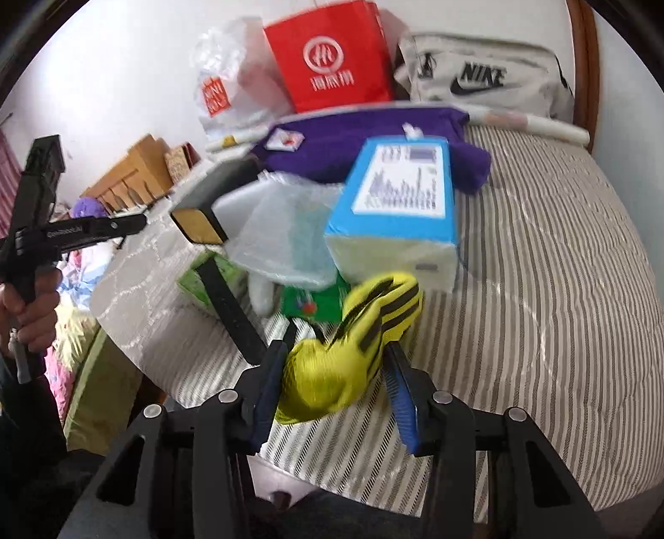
**Question:** How far away does the spot at pixel 294,457 sit from the point where this was shot?
[1] 13.8 centimetres
[2] 55.6 centimetres
[3] 111.5 centimetres
[4] 27.7 centimetres
**Answer:** 1

**Question:** How far away does the spot at pixel 262,202 sit from the point where this was shot?
[1] 48.5 centimetres
[2] 23.3 centimetres
[3] 69.9 centimetres
[4] 33.6 centimetres
**Answer:** 2

**Question:** How far away does the spot at pixel 115,326 sit from the point where this was shot?
[1] 15.0 centimetres
[2] 27.6 centimetres
**Answer:** 2

